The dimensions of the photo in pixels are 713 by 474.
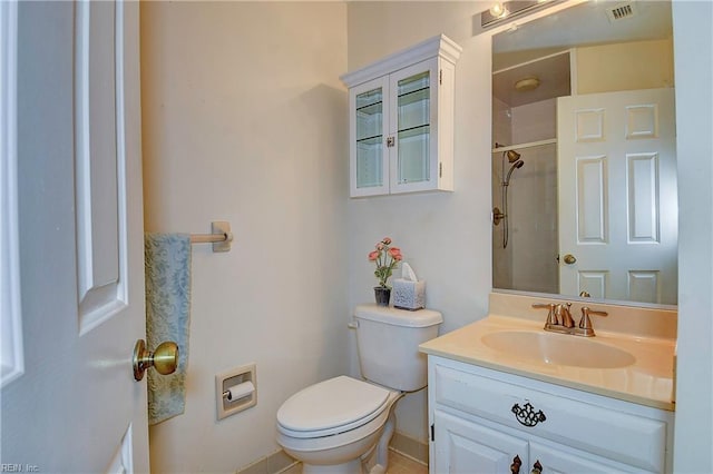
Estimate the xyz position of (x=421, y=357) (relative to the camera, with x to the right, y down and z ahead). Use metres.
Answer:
(0.28, 0.52, 1.50)

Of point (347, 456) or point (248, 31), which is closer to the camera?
point (347, 456)

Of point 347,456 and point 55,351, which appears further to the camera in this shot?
point 347,456

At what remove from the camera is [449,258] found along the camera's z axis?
1612 millimetres

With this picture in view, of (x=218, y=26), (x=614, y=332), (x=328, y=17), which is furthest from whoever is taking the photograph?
(x=328, y=17)

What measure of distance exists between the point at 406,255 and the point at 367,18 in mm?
1309

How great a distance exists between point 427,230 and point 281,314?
81 centimetres

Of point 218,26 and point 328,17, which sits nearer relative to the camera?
point 218,26

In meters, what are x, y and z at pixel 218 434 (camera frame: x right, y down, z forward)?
(-0.57, 0.82, 1.46)

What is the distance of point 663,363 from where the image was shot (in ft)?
3.15

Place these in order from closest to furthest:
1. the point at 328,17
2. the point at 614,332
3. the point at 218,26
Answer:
the point at 614,332 < the point at 218,26 < the point at 328,17

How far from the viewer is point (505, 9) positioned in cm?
141

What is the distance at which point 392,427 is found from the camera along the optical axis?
5.39ft

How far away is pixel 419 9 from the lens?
169 cm

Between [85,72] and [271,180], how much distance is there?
126cm

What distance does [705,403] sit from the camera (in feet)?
1.84

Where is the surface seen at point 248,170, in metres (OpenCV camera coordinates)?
(-0.48, -0.29, 1.56)

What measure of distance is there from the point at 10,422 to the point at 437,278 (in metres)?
1.54

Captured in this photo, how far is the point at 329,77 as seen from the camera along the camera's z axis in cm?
192

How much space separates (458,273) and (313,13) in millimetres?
1515

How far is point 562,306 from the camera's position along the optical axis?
1271 mm

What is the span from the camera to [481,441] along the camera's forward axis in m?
1.04

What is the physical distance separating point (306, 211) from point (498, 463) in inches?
51.5
